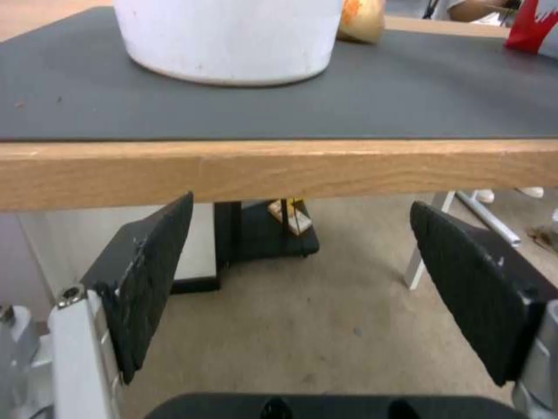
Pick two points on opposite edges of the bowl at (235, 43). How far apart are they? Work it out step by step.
True size ≈ 17.2 cm
Opposite edges: (124, 43), (334, 43)
Size in the image = 334 − 124 = 210 px
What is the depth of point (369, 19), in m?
0.37
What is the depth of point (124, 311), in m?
0.08
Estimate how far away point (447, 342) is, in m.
1.04
